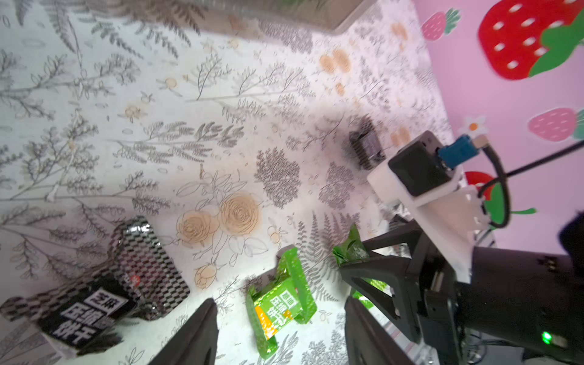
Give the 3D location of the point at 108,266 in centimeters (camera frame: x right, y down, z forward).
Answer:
(-10.8, 4.4, 12.6)

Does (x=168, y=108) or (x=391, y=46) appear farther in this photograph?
(x=391, y=46)

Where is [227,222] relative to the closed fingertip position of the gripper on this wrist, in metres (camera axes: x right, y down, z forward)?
(-0.051, -0.023, 0.085)

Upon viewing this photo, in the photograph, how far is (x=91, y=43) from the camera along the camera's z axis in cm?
15.4

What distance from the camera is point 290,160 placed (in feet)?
0.748

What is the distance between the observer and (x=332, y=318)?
0.219m

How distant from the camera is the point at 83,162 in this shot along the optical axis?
0.139 meters

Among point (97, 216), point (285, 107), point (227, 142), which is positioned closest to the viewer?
point (97, 216)

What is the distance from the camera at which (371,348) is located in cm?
6.3

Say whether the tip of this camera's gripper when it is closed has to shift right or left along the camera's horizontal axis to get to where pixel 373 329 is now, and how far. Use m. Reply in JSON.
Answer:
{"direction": "right", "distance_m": 0.030}

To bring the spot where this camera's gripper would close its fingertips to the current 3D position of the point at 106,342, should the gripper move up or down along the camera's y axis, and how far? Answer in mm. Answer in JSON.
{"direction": "down", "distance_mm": 36}

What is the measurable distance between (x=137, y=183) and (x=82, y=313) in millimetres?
79

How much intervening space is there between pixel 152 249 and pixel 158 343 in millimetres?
60

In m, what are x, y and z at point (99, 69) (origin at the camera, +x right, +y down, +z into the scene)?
(-0.138, -0.085, 0.153)

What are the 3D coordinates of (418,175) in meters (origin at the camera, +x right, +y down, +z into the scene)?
(0.089, -0.009, 0.135)

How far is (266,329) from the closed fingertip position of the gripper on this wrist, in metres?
0.096

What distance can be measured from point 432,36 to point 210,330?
81.4 centimetres

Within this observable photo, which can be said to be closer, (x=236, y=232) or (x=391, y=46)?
(x=236, y=232)

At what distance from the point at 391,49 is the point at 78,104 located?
51.9 cm

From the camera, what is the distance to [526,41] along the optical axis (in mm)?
452

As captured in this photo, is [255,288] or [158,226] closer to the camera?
[158,226]

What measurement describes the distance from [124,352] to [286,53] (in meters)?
0.304

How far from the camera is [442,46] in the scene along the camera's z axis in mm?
567

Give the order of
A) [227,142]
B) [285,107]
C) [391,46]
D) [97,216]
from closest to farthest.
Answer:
1. [97,216]
2. [227,142]
3. [285,107]
4. [391,46]

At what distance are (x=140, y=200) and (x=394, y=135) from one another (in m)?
0.381

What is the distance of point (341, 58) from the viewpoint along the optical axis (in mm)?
318

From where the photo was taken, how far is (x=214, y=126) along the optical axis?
0.625 ft
